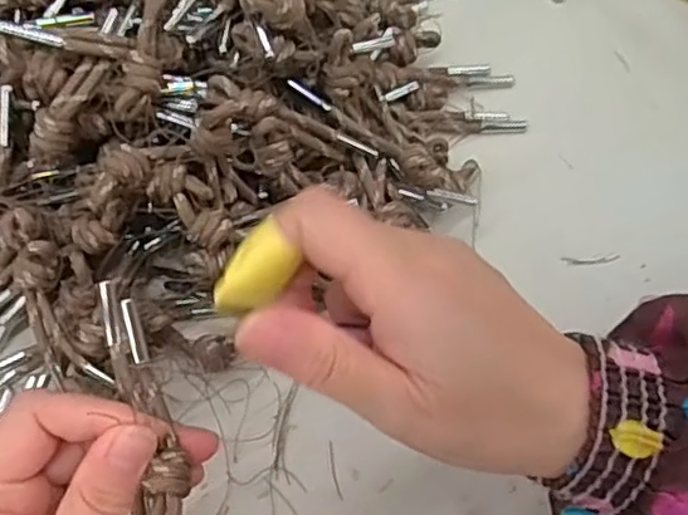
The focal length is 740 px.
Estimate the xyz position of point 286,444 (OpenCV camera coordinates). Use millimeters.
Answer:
(-25, 84, 320)

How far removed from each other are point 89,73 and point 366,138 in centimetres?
12.5

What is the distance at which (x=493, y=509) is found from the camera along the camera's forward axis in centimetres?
30.4

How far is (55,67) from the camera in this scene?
0.32 meters

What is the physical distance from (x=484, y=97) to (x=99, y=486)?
0.938 feet

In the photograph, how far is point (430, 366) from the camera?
20.9 cm

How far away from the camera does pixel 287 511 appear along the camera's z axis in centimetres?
30.7

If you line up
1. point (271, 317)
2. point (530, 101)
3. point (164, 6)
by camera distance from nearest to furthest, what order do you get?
point (271, 317)
point (164, 6)
point (530, 101)

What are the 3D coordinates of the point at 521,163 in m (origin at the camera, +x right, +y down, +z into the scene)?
(0.092, -0.047, 0.384)

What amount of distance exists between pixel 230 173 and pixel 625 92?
0.729 ft

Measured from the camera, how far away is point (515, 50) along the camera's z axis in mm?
419

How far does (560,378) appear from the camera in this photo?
221mm

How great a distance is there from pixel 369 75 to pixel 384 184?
0.06 m

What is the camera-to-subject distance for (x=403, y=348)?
8.33 inches

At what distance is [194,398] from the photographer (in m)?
0.33

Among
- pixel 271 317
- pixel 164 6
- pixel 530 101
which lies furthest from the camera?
pixel 530 101

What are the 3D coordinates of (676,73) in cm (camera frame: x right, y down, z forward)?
(18.1, -9.8, 40.9)

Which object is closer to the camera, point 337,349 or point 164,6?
point 337,349

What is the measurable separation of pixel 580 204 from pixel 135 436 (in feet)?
0.82

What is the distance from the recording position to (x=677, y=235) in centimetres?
36.4
